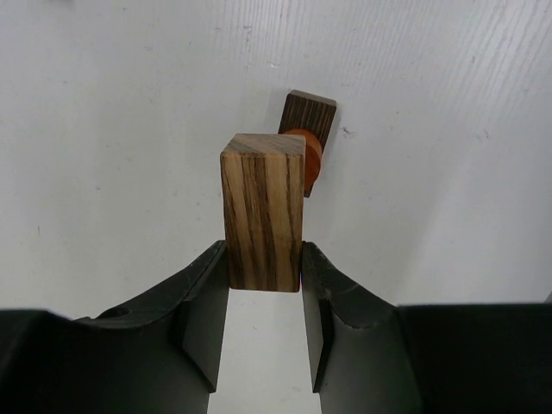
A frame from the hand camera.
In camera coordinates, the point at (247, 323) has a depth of 30.8 cm.
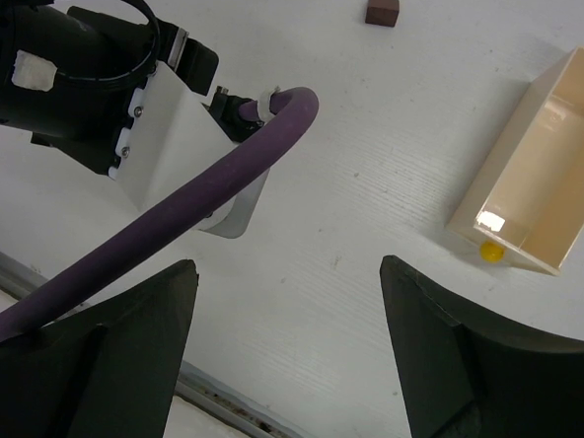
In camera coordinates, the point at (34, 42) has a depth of 15.2 cm.
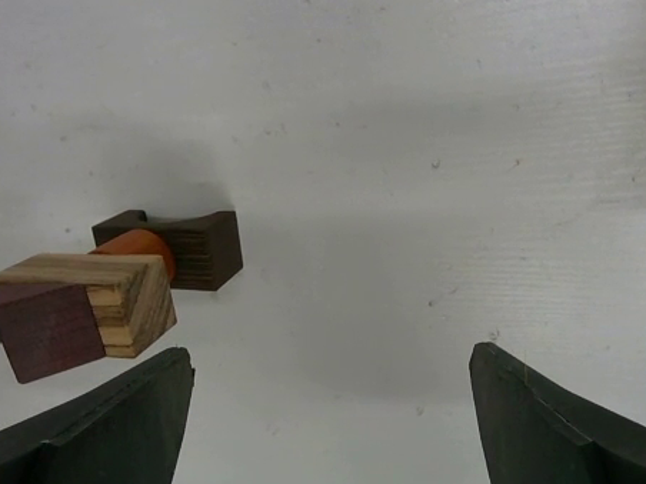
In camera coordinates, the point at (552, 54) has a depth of 20.7 cm.
